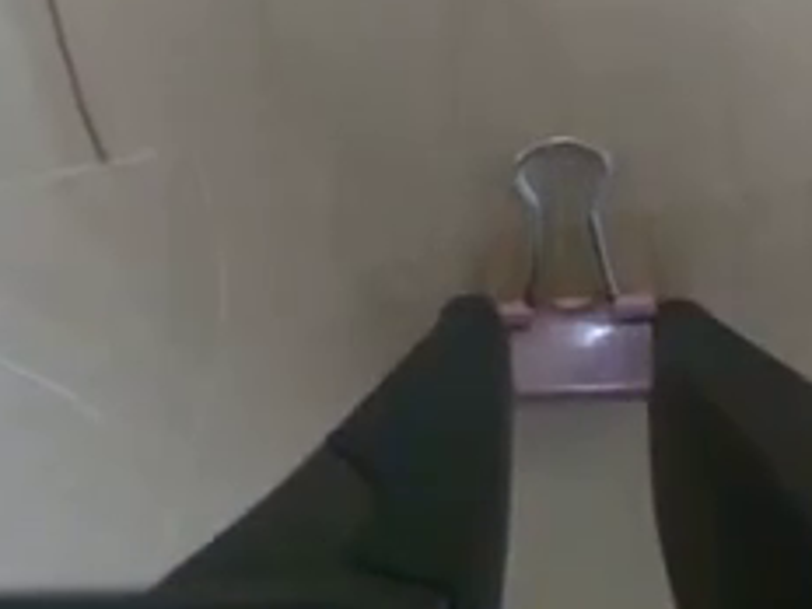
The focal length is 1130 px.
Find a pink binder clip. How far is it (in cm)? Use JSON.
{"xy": [575, 320], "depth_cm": 9.4}
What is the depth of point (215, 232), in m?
0.094
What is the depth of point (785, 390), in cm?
8.0
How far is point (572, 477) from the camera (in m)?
0.099
